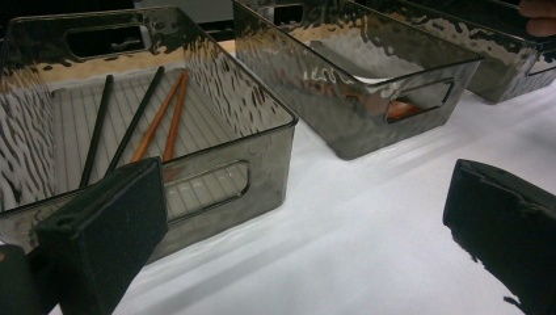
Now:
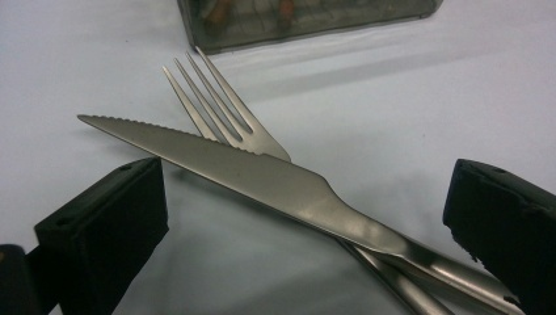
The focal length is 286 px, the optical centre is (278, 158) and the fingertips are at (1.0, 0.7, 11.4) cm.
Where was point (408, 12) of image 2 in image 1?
[260, 209]
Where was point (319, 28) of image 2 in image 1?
[183, 243]
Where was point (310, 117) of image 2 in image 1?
out of view
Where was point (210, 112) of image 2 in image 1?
out of view
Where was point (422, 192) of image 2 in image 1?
out of view
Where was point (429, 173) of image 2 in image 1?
out of view
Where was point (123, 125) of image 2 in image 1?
out of view
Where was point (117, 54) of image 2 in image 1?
out of view
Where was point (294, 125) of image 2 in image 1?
out of view
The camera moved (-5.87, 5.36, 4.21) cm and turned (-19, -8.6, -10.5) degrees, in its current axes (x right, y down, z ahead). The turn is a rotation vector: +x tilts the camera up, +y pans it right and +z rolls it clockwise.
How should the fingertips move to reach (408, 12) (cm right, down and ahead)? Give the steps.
Same point in image 1: (260, 209)
Lens distortion: small
Corrected for the turn = (260, 209) rotated by (19, 8.6, 10.5) degrees = (303, 113)
Disparity in x = 303 - 408 = -105 px
Pixels from centre = 303 - 278 = 25 px
Depth = (focal length * move right - pixels from centre * move ahead) / disparity = (286 * (-5.87) - 25 * 4.21) / (-105) = (-1678.82 - 105.25) / (-105) = -1784.07 / (-105) = 17.0 cm
Right of the camera = (x - centre x) * depth / focal length = (408 - 278) * 17.0 / 286 = 7.7 cm
Down from the camera = (y - centre y) * depth / focal length = (12 - 158) * 17.0 / 286 = -8.7 cm
Offset = (right, down, depth) - fingertips = (7.7, -8.7, 17.0) - (1.0, 0.7, 11.4) = (6.7, -9.4, 5.6) cm
Between the fingers? no
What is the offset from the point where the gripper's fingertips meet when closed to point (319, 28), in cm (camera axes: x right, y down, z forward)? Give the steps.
Same point in image 1: (183, 243)
Lens distortion: small
Corrected for the turn = (183, 243) rotated by (19, 8.6, 10.5) degrees = (227, 131)
Disparity in y = 131 - 28 = 103 px
Pixels from centre = 131 - 158 = -27 px
Depth = (focal length * move down - pixels from centre * move ahead) / disparity = (286 * 5.36 - (-27) * 4.21) / 103 = (1532.96 - (-113.67)) / 103 = 1646.63 / 103 = 16.0 cm
Right of the camera = (x - centre x) * depth / focal length = (319 - 278) * 16.0 / 286 = 2.3 cm
Down from the camera = (y - centre y) * depth / focal length = (28 - 158) * 16.0 / 286 = -7.3 cm
Offset = (right, down, depth) - fingertips = (2.3, -7.3, 16.0) - (1.0, 0.7, 11.4) = (1.3, -8.0, 4.6) cm
Between the fingers? no
